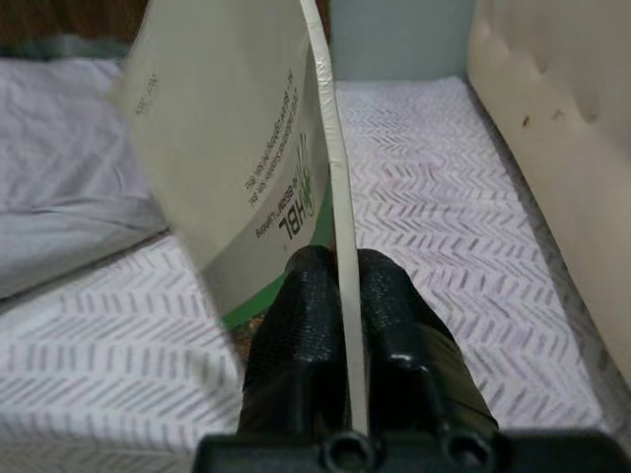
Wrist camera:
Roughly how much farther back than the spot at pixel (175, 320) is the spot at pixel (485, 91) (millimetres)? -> ~317 millimeters
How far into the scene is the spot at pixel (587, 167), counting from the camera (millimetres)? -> ~388 millimeters
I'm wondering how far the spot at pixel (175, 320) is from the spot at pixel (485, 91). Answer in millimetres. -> ~661 millimeters
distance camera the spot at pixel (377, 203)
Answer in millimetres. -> ~582 millimeters
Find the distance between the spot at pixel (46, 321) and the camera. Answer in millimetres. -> ~427 millimeters
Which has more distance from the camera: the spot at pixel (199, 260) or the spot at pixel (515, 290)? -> the spot at pixel (515, 290)
